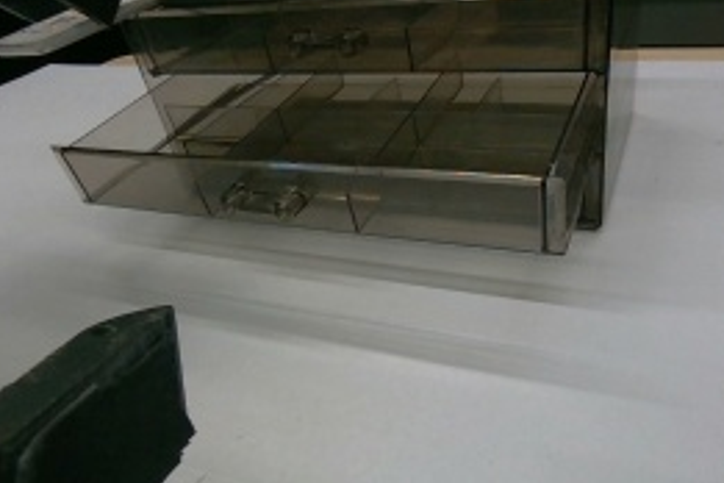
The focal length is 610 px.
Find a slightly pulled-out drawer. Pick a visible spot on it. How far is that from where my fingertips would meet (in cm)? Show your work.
Where the fingertips would meet: pixel (468, 323), depth ~ 11.2 cm
Slightly pulled-out drawer: pixel (198, 162), depth ~ 23.6 cm
Forward = object depth - fingertip depth = 23.6 - 11.2 = 12.4 cm
Right of the fingertips ~ -9.6 cm
Down from the fingertips ~ -5.6 cm
Distance = sqrt(forward**2 + right**2 + down**2) = sqrt(12.4**2 + (-9.6)**2 + (-5.6)**2) = 16.7 cm
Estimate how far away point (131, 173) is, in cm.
25.6
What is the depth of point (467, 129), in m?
0.258
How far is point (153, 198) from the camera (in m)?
0.263
